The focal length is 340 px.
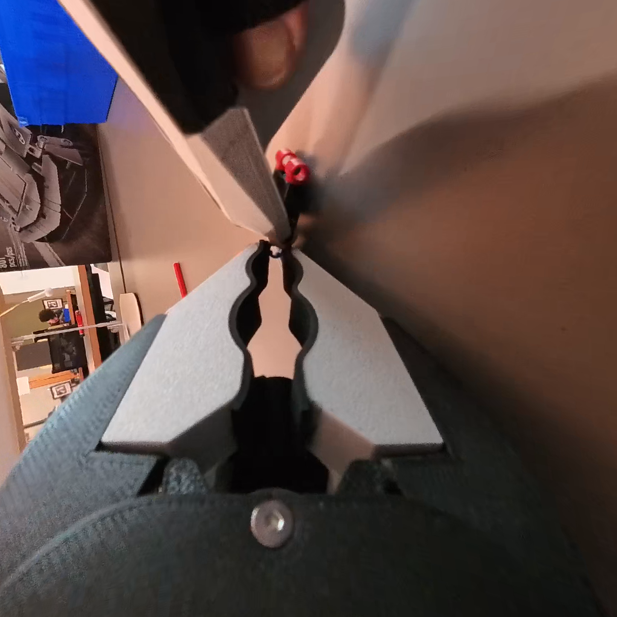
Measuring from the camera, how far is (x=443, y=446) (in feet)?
0.224

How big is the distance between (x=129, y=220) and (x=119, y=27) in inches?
16.92

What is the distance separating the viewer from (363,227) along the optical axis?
0.385 ft

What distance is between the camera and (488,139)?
8.3 centimetres

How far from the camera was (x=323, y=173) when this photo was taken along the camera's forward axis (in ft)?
0.416

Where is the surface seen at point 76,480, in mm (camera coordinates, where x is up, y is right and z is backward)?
(-29, -40, -56)

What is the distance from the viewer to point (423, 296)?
10.5 centimetres

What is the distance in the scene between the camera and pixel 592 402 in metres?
0.079

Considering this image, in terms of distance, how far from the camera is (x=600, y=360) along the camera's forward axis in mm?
77

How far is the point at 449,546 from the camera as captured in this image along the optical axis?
5.2cm

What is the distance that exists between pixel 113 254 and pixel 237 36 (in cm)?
59.2

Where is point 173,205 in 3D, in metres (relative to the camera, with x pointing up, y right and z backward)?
(0.087, -0.115, -0.269)

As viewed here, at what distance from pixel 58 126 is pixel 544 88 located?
2.133 ft

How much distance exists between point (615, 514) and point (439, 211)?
0.075 meters

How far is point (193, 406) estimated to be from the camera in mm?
70

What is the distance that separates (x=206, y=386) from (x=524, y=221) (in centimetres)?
7.9

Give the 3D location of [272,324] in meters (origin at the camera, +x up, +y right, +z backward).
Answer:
(-0.007, -0.021, -0.176)
